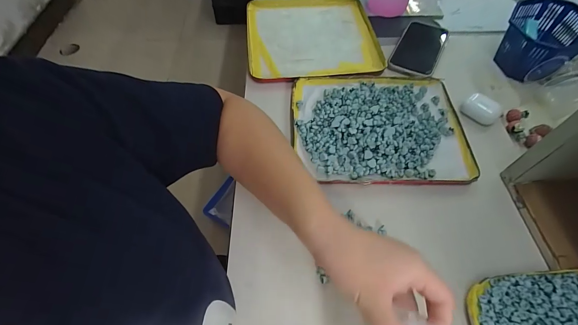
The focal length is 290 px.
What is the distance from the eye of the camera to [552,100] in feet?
1.592

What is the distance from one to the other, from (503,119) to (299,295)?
0.424 meters

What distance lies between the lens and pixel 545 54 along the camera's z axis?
47.6 centimetres

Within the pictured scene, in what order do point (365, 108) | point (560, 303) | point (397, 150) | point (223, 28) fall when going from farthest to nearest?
point (223, 28) → point (365, 108) → point (397, 150) → point (560, 303)

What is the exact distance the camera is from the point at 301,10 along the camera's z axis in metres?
0.650

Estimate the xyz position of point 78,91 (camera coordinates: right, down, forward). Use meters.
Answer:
(-0.149, -0.050, 0.201)

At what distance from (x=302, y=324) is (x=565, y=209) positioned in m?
0.430

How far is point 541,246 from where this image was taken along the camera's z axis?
1.132 ft

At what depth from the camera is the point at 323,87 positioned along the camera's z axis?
496mm

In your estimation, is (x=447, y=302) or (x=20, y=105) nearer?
(x=20, y=105)

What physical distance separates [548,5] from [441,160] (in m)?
0.416

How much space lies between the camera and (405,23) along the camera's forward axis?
604 mm

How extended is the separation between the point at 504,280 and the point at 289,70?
43.7cm

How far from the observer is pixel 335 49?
548 mm

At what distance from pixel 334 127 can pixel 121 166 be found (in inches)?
11.58

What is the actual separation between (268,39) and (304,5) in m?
0.167

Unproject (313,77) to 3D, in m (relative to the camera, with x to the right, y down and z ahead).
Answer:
(0.042, -0.145, 0.498)

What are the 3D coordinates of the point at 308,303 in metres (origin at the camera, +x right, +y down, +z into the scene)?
(0.021, 0.153, 0.316)

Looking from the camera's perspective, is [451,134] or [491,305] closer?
[491,305]

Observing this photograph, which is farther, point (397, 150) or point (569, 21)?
point (569, 21)

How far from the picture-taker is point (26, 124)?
0.561ft

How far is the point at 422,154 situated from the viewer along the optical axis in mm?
409

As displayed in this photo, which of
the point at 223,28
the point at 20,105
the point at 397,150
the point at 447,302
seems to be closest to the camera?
the point at 20,105
